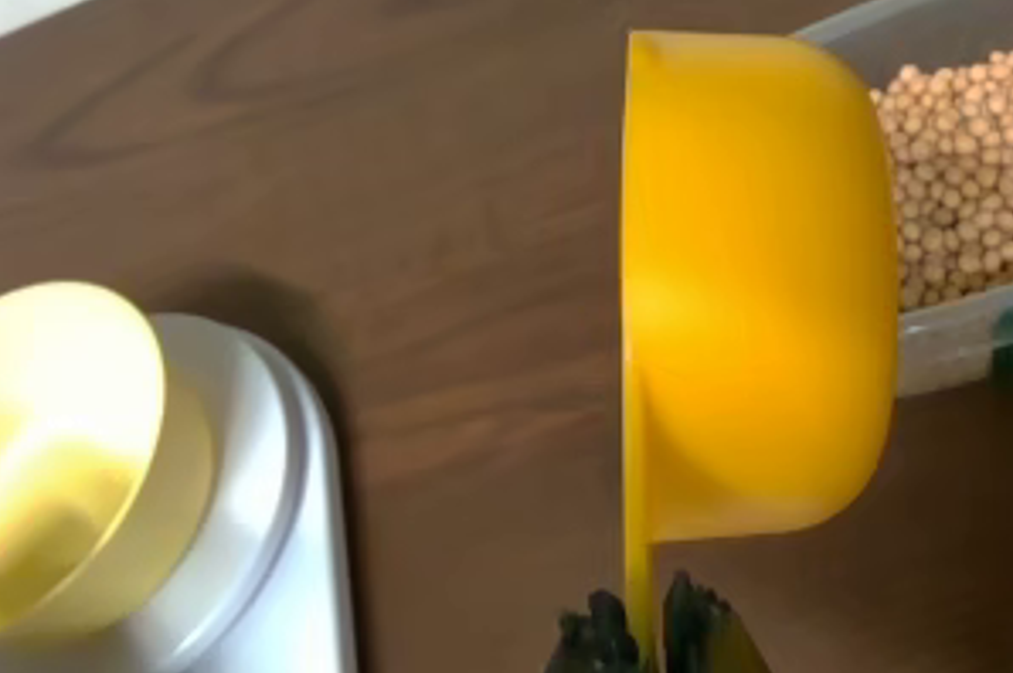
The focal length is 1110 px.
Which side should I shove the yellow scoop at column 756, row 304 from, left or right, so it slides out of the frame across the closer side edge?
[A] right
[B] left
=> B
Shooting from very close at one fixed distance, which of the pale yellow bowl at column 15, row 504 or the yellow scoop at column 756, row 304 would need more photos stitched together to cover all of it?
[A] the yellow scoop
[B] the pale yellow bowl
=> B
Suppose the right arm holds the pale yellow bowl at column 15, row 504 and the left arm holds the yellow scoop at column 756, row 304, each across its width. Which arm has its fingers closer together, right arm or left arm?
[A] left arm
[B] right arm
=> A
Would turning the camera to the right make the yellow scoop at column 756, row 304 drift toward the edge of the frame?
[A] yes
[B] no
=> B
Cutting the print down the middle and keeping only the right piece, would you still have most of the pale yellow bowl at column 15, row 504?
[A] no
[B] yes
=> A
